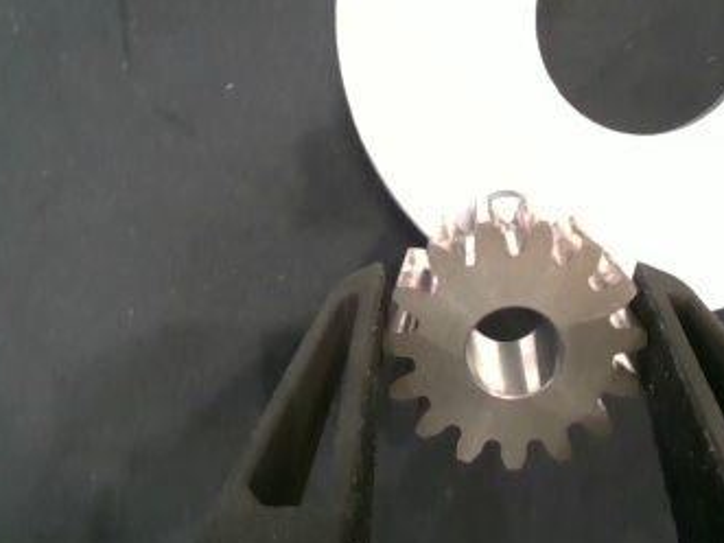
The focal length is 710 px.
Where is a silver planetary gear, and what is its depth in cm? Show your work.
Location: (545, 283)
Edges: (427, 404), (612, 260)
Apparent span = √((612 − 427)² + (404 − 260)²) = 234 px
True span ≈ 3.7 cm
Depth = focal length × true span / apparent span = 710 × 3.7 / 234 = 11.2 cm
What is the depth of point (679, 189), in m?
0.163
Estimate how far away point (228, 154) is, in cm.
17.1
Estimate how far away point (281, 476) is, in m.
0.085
